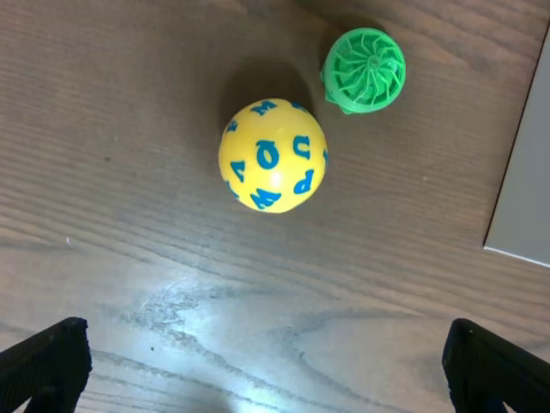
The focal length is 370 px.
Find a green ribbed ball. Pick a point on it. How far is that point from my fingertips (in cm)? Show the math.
Where the fingertips would meet: at (258, 339), depth ≈ 9.5 cm
Green ribbed ball: at (362, 70), depth ≈ 22.8 cm
Ahead = object depth - fingertip depth = 22.8 - 9.5 = 13.3 cm
Right of the fingertips ≈ 6.3 cm
Down from the fingertips ≈ -11.8 cm
Straight-line distance = √(ahead² + right² + down²) = √(13.3² + 6.3² + (-11.8)²) = 18.9 cm
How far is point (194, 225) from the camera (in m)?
0.258
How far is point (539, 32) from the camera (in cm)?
26.2
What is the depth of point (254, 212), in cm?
26.0
